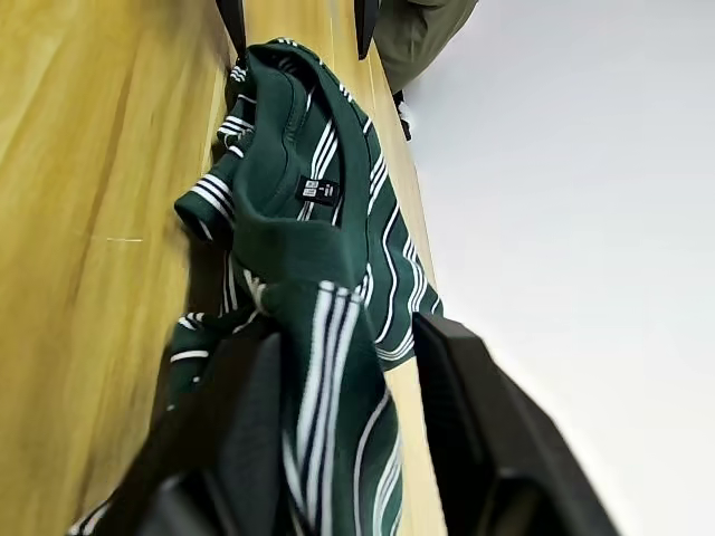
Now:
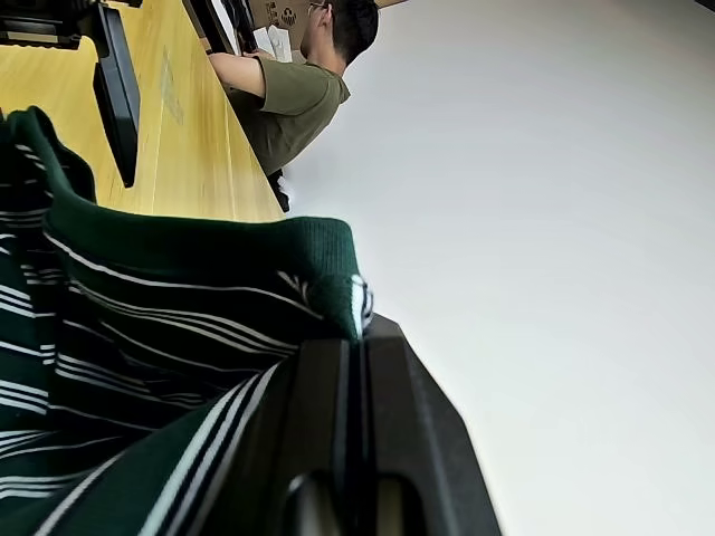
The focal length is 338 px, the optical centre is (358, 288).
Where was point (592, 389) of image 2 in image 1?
out of view
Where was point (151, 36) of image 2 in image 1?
out of view
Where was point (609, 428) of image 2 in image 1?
out of view
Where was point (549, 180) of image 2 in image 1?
out of view
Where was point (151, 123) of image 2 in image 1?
[324, 39]
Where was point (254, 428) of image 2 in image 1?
on the gripper
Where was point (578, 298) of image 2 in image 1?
out of view
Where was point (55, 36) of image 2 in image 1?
out of view
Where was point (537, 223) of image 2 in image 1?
out of view
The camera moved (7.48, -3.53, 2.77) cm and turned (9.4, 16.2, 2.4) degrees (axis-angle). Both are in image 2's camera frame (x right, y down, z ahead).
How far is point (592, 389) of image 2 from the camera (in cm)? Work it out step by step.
In image 1: out of view, so can't triangulate
Estimated depth ≈ 80.2 cm
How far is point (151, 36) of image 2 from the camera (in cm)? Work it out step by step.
In image 1: out of view, so can't triangulate
Estimated depth ≈ 48.3 cm
